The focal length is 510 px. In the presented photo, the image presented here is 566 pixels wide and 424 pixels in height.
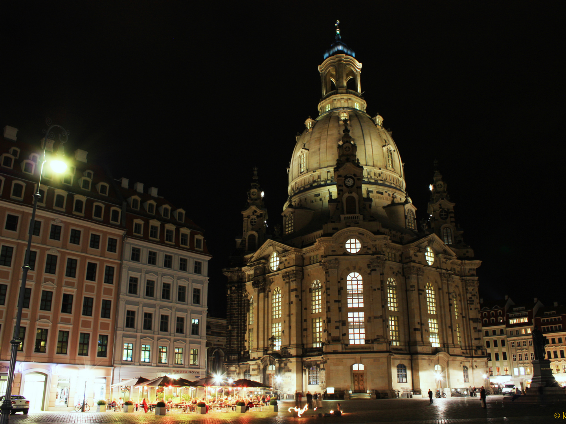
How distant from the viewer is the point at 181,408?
4334 centimetres

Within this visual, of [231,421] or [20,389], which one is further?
[20,389]

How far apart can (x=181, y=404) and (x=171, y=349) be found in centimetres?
1163

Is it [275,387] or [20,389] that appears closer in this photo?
[20,389]

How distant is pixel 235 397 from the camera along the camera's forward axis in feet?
168

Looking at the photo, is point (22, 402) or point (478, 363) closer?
point (22, 402)

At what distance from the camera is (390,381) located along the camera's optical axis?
64.1m

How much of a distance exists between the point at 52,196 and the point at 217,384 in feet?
77.1

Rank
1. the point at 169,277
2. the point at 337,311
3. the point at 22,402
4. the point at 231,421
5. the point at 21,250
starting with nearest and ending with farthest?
the point at 231,421 < the point at 22,402 < the point at 21,250 < the point at 169,277 < the point at 337,311

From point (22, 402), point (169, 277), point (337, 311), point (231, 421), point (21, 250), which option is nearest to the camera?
point (231, 421)

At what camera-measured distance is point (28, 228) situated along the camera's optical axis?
4642 centimetres

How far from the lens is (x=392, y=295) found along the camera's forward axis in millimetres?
71701

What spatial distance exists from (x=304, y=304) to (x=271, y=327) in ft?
21.8

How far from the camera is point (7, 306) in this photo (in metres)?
43.8

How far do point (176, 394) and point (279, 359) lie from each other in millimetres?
23715

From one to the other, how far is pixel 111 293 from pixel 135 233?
23.3 ft

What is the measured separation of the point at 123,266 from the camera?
173 ft

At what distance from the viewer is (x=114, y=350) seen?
4939 cm

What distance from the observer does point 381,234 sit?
70333 mm

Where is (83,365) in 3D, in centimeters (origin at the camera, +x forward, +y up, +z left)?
(4656, -1390, 1809)

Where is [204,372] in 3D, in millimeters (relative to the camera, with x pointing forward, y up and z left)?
(56401, -17626, 8601)

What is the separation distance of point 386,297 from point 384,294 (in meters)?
0.57

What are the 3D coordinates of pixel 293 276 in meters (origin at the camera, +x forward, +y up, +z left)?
(74.56, -9.45, -1.46)
